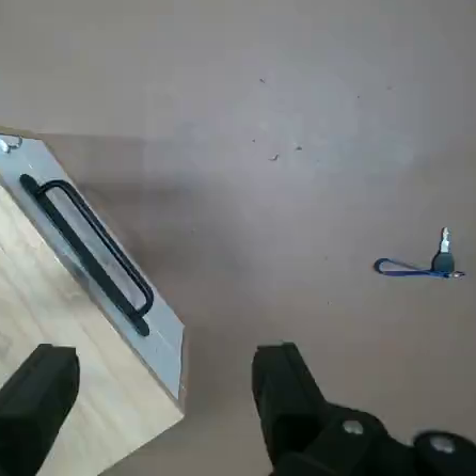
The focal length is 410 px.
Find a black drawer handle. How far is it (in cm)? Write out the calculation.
Pixel: (135, 315)
Edge pixels: (45, 182), (145, 314)
Size in pixels = sqrt((145 - 45)**2 + (314 - 182)**2) = 166 px
Physical size ~ 17.2 cm
Distance from the camera = focal length * physical size / size in pixels = 410 * 17.2 / 166 = 42.5 cm
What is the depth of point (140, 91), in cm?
55.0
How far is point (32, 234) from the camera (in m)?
0.37
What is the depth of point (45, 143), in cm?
55.6
